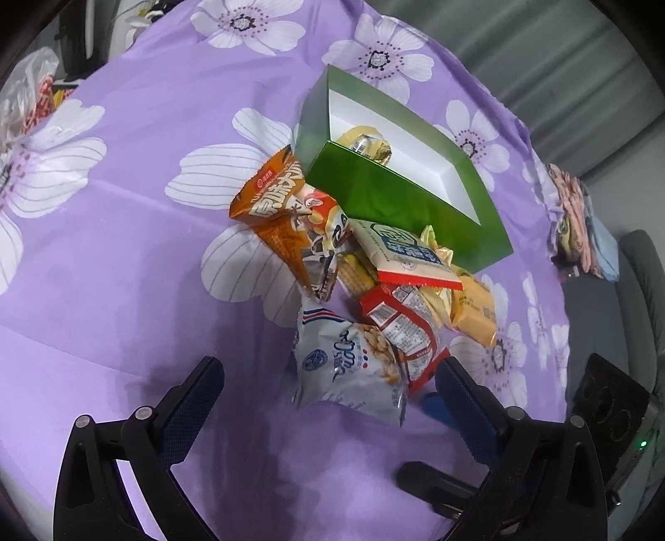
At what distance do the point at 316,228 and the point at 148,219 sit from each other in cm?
11.3

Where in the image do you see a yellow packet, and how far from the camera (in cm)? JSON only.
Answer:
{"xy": [474, 308], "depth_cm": 23.5}

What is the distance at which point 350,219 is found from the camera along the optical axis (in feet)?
0.68

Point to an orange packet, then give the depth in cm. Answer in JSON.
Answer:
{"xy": [277, 208], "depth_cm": 13.5}

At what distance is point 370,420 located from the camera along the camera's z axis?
15.7 cm

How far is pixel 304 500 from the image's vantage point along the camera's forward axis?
0.11 m

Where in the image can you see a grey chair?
(624,333)

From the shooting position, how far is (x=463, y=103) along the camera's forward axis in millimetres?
424

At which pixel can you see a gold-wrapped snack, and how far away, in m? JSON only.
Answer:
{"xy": [368, 146], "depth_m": 0.228}

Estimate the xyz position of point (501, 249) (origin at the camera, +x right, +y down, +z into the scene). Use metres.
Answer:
(0.205, -0.042, 0.256)

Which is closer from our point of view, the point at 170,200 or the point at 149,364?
the point at 149,364

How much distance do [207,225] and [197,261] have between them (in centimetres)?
2.9

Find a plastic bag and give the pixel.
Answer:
(25, 96)

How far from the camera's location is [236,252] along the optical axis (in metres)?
0.16

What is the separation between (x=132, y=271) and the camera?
118mm

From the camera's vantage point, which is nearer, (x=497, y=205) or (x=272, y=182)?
(x=272, y=182)

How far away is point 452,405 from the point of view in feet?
0.28

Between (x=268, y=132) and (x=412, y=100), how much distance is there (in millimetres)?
404

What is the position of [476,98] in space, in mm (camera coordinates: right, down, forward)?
(340, -433, 405)

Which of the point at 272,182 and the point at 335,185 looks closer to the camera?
the point at 272,182

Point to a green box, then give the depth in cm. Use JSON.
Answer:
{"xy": [399, 196], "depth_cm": 19.1}

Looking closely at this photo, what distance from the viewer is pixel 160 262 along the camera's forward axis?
0.13 metres

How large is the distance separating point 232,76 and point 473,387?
1.248 feet
